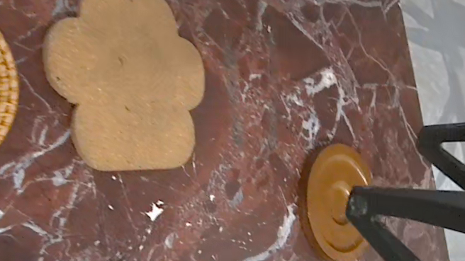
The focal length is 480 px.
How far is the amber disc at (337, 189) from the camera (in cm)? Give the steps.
Physical span ≈ 10.6 cm
Opposite edges: (332, 260), (341, 144)
Span in the image = sqrt((341 - 332)^2 + (260 - 144)^2) = 116 px
Distance from the camera = focal length * physical span / span in the image = 480 * 10.6 / 116 = 43.9 cm
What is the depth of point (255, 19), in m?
0.424
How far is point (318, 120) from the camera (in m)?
0.472
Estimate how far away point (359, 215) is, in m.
0.223
